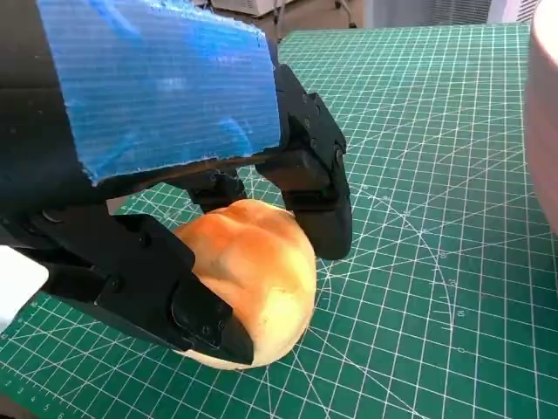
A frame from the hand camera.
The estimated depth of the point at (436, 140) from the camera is 0.23 meters.
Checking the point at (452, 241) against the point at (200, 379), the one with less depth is the point at (200, 379).
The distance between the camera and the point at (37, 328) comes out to 0.18 meters.
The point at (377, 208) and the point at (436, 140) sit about 0.07 meters from each other.
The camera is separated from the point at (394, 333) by 0.14 meters.
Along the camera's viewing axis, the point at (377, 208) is 0.20 meters out.
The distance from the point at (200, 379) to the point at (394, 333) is 0.09 meters.
